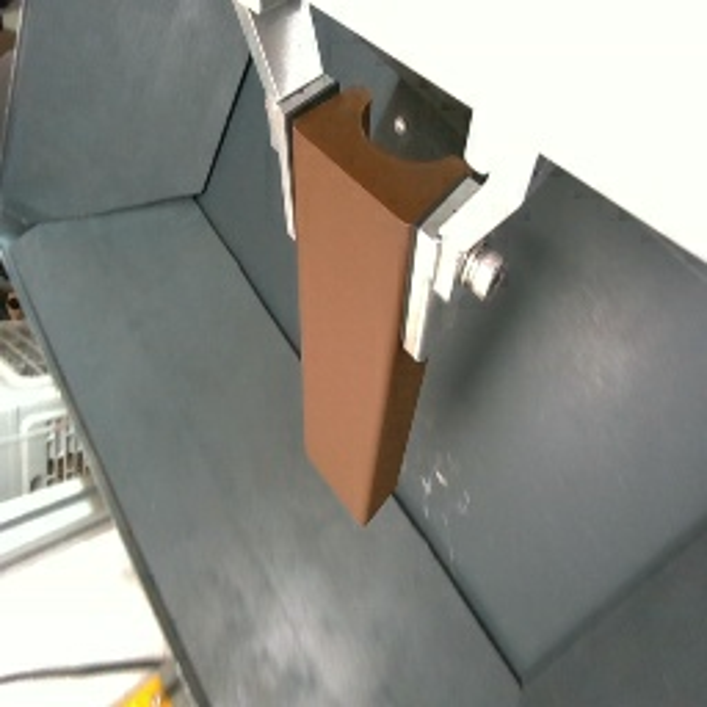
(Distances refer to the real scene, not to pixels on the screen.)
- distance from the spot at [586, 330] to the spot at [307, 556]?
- The actual distance between the spot at [586, 330] and the spot at [307, 556] is close to 26.3 centimetres.
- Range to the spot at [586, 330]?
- The camera is separated from the spot at [586, 330] by 30.6 centimetres.
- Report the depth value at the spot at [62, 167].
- In camera coordinates, the spot at [62, 167] has a depth of 49.4 centimetres.
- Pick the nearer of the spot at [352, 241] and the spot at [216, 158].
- Between the spot at [216, 158] and the spot at [352, 241], the nearer to the camera turns out to be the spot at [352, 241].
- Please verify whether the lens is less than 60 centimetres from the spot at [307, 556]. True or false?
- true
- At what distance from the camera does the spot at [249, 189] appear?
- The spot at [249, 189] is at a depth of 47.6 centimetres.
